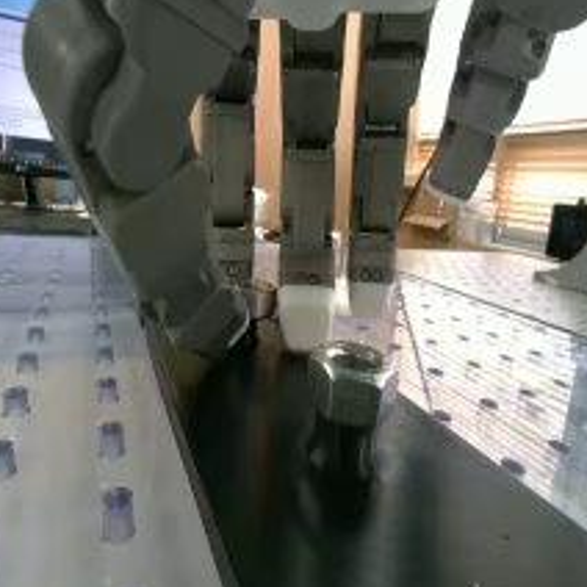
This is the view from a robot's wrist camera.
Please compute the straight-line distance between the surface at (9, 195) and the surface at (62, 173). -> 41.9 cm
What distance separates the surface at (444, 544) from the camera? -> 7.0 cm
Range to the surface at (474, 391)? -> 14.6 cm
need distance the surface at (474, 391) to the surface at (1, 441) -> 15.2 cm
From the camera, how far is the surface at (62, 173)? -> 87.1 cm
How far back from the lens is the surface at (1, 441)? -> 9.3 cm
